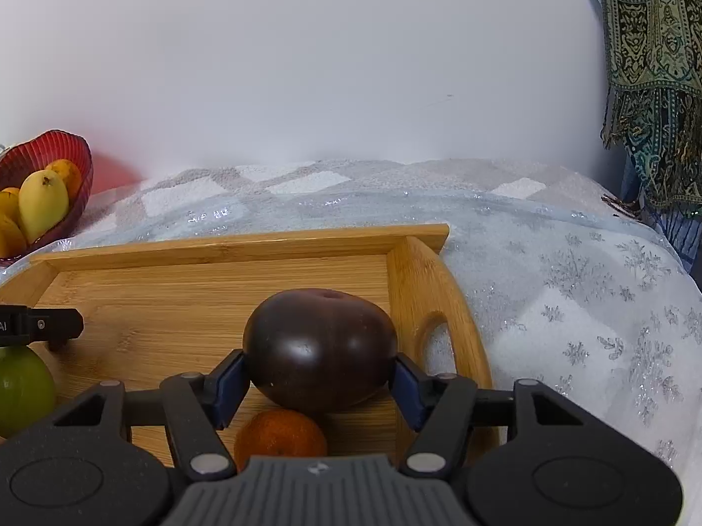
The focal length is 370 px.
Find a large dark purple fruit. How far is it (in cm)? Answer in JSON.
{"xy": [319, 349], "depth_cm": 11.5}
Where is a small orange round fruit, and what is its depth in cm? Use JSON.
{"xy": [280, 433], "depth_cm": 12.6}
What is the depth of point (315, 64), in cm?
41.1
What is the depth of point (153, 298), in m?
0.244
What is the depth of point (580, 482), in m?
0.043
